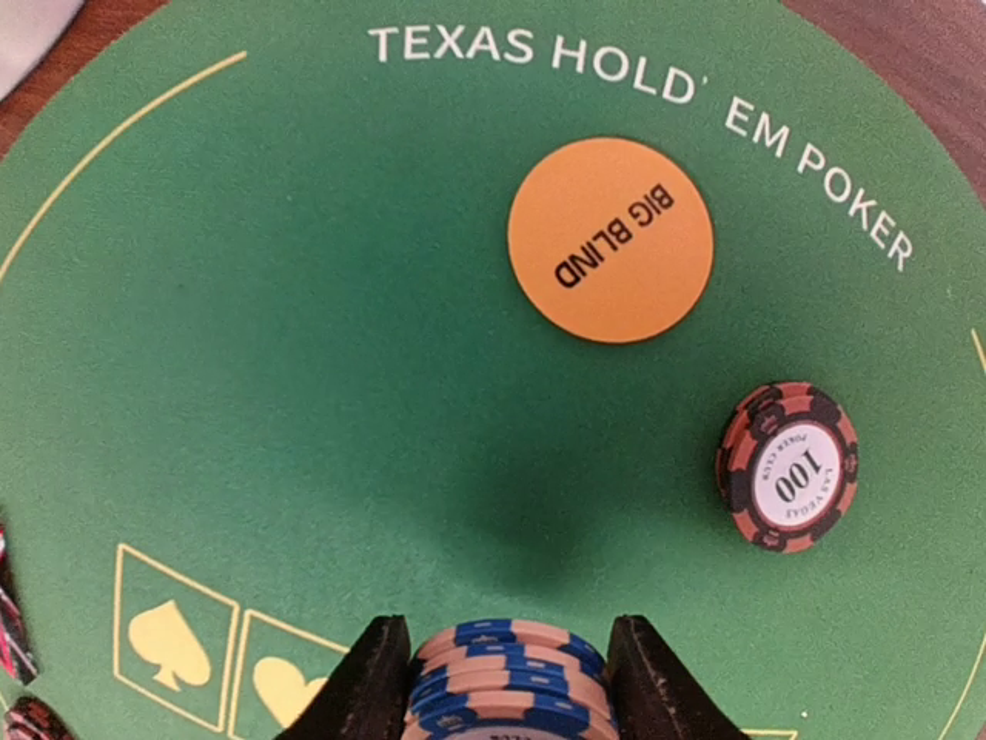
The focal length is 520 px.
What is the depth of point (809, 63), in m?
0.119
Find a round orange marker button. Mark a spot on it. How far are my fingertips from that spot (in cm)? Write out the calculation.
Where the fingertips would meet: pixel (509, 646), depth ≈ 9.2 cm
Round orange marker button: pixel (610, 239), depth ≈ 11.7 cm
Ahead = object depth - fingertip depth = 11.7 - 9.2 = 2.5 cm
Right of the fingertips ≈ 2.4 cm
Down from the fingertips ≈ -8.4 cm
Total distance = √(ahead² + right² + down²) = √(2.5² + 2.4² + (-8.4)²) = 9.1 cm
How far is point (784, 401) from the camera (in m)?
0.112
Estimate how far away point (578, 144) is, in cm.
11.6
